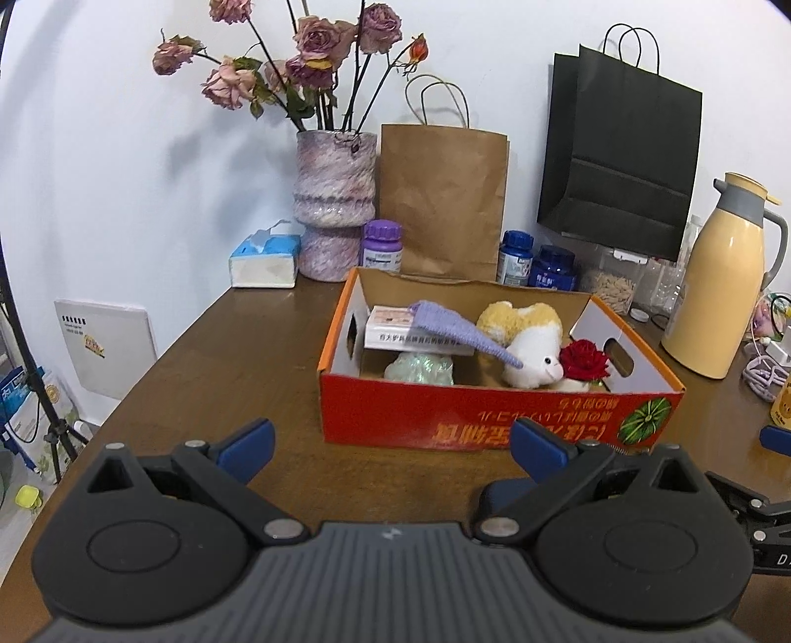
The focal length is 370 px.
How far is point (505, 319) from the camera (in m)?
0.407
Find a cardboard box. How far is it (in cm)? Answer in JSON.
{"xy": [366, 409], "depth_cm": 26.3}
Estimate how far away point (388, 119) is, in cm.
55.9
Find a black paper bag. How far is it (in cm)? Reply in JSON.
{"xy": [624, 128], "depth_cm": 43.5}
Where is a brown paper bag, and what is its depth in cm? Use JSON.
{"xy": [440, 177], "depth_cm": 53.7}
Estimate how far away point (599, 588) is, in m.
0.039
